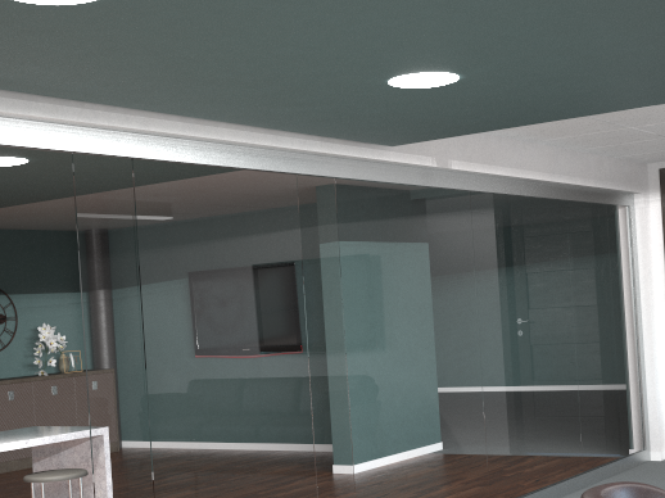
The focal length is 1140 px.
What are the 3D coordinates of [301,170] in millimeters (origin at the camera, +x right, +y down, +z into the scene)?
(-138, -350, 5111)

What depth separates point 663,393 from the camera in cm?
827

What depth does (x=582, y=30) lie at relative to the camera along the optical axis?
332cm

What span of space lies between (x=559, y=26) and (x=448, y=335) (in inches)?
118

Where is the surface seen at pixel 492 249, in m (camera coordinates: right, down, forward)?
(0.92, 0.00, 6.53)

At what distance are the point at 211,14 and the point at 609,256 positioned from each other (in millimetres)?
5465

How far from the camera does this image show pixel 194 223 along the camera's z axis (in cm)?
456

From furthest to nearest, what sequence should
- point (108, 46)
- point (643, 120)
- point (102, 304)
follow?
1. point (643, 120)
2. point (102, 304)
3. point (108, 46)

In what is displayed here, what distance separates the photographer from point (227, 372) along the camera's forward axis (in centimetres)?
464

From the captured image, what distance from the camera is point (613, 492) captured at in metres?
2.89

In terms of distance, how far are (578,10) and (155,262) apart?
1.98 m

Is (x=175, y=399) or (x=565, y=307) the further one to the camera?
(x=565, y=307)

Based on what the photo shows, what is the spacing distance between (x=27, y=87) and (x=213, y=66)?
2.08ft

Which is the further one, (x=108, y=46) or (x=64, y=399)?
(x=64, y=399)

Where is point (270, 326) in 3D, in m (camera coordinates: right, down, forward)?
(-0.26, 0.33, 4.88)

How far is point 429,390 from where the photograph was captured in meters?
5.86

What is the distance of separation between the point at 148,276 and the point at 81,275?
312 millimetres

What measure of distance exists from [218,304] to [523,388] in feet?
8.78

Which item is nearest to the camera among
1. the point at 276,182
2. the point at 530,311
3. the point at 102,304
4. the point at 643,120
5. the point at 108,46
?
the point at 108,46

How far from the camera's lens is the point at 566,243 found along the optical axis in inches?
289

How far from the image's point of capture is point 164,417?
4337mm

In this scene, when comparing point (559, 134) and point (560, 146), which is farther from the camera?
point (560, 146)

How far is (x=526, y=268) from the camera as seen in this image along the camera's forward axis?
22.5 ft
